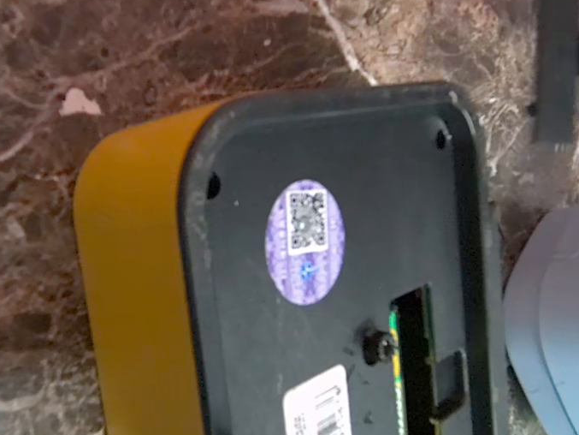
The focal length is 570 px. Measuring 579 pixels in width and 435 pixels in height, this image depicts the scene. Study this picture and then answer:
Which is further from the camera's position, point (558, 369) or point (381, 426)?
point (558, 369)

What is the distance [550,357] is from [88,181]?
0.197 m

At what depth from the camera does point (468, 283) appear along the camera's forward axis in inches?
6.33

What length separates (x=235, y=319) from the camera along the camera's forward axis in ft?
0.341

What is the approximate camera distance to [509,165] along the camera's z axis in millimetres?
261

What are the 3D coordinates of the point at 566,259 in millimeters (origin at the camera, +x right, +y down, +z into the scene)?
(106, 16, 242)

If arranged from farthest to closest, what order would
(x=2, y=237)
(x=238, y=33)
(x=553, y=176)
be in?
(x=553, y=176), (x=238, y=33), (x=2, y=237)

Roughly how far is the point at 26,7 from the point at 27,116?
0.020 meters

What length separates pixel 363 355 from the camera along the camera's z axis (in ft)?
0.429

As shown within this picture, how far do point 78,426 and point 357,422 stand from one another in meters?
0.062

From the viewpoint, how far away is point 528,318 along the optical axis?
243 millimetres

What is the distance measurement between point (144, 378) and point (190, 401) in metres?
0.015

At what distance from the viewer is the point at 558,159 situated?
11.71 inches

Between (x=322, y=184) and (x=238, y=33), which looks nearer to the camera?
(x=322, y=184)

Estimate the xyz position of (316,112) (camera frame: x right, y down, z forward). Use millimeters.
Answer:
(5, -19, 117)

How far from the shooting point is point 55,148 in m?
0.115

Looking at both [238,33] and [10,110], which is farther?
[238,33]

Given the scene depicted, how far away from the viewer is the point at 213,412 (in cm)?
9.7

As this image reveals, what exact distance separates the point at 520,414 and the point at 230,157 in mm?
222

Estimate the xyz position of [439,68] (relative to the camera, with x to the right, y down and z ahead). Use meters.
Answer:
(0.053, -0.050, 0.222)

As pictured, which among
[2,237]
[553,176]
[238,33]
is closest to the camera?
[2,237]

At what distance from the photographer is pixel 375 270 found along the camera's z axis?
5.27 inches

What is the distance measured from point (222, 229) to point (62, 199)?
0.039m
